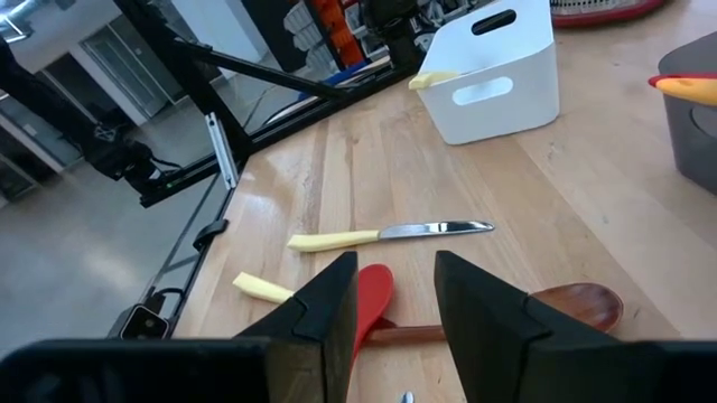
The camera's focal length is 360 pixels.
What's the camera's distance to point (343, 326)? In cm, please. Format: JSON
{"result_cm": 7.5}
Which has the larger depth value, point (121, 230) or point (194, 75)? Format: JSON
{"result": "point (121, 230)"}
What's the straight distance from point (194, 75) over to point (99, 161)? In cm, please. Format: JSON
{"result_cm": 26.4}
